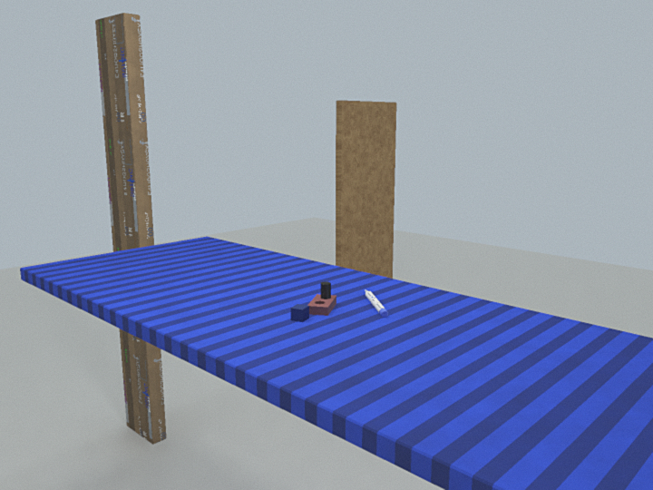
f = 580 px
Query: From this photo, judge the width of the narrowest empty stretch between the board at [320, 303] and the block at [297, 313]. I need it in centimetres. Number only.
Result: 2
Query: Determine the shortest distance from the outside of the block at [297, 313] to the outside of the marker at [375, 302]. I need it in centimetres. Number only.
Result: 12
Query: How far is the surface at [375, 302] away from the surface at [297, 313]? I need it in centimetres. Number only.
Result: 15
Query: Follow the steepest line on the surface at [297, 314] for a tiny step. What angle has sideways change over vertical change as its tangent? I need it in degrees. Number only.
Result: 0
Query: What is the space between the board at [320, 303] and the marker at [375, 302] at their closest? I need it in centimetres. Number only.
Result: 6
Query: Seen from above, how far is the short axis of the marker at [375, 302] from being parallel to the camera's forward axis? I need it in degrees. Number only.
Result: 81
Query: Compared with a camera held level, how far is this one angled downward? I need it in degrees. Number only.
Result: 12
